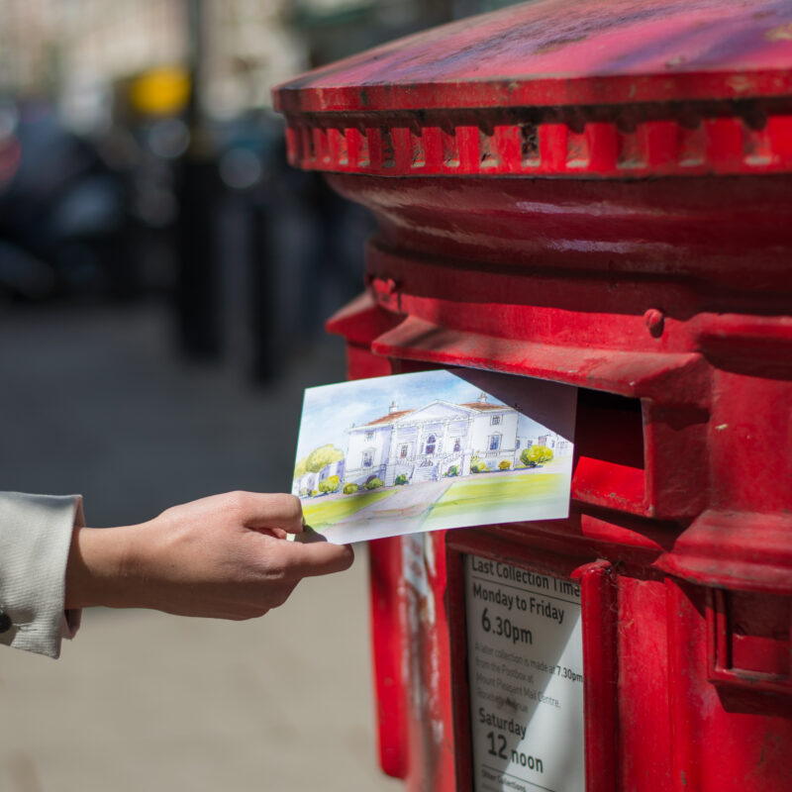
I'm trying to tell which is farther from the camera, point (67, 573) or point (604, 134).
point (67, 573)

What's the depth to the postcard (inches)?
33.4

Camera-to-point (780, 333) range (inches)?
29.3

So how far away from us is point (638, 367) in this picture (inches)?
30.0

Find the real distance, not the image one, between the postcard @ (433, 453) and point (67, 573). Report lengths in inches.
7.9

